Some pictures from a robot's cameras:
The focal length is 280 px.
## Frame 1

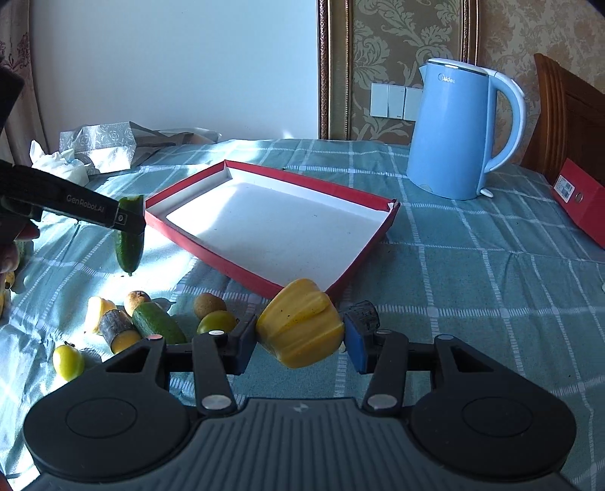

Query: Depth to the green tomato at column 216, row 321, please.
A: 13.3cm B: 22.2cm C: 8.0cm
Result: B: 22.2cm
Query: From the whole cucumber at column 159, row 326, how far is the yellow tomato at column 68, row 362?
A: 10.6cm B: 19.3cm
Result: A: 10.6cm
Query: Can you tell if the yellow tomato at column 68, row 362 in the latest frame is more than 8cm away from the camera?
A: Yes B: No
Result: A: Yes
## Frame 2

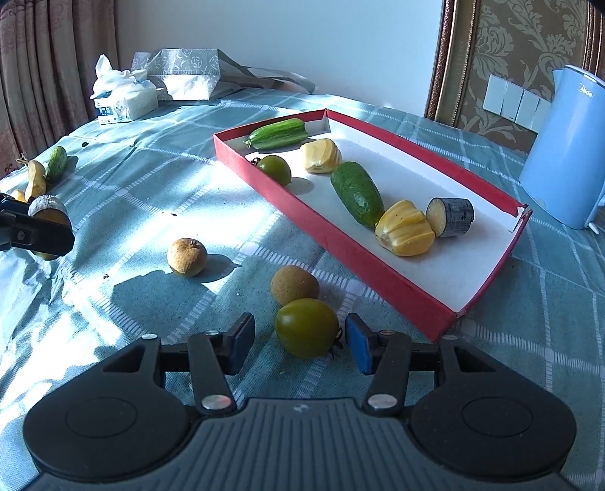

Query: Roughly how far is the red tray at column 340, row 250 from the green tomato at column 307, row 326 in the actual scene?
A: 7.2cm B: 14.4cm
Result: A: 7.2cm
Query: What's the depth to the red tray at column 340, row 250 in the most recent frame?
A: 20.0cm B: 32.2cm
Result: A: 20.0cm
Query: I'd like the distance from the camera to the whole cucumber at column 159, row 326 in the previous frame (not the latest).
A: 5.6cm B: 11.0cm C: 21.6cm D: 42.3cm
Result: C: 21.6cm
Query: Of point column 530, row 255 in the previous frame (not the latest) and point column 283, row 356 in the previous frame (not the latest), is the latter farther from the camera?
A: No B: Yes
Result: A: No
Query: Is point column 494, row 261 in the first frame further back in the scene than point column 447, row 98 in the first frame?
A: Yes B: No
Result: B: No
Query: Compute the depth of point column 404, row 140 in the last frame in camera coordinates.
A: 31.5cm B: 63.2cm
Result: A: 31.5cm
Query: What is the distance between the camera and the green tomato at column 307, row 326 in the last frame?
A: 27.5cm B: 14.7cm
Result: B: 14.7cm
